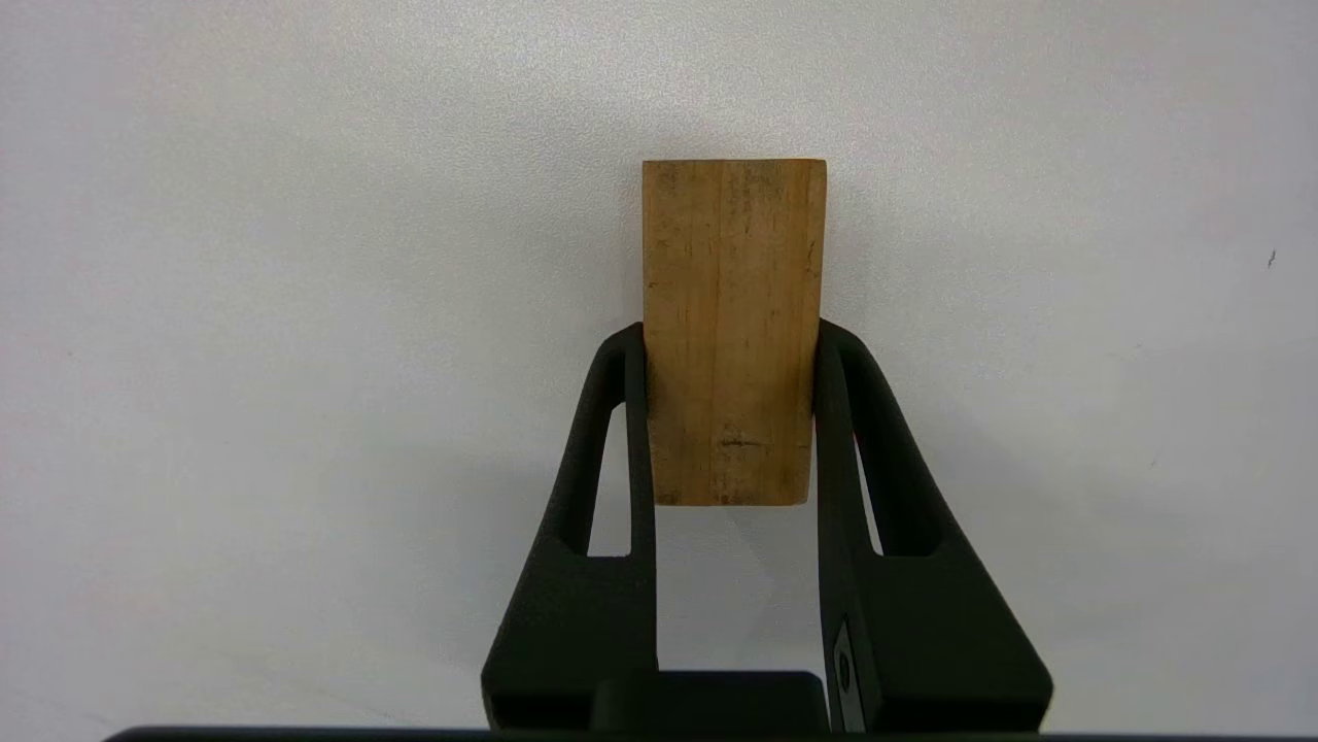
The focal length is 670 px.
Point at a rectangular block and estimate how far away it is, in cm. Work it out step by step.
Pixel: (733, 330)
Endpoints: (734, 160), (734, 505)
Span in the image = 505 − 160 = 345 px
Real span ≈ 6.5 cm
Distance = focal length × real span / span in the image = 670 × 6.5 / 345 = 12.6 cm
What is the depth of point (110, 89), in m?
0.14
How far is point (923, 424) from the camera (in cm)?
15.8
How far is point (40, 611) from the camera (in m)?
0.16
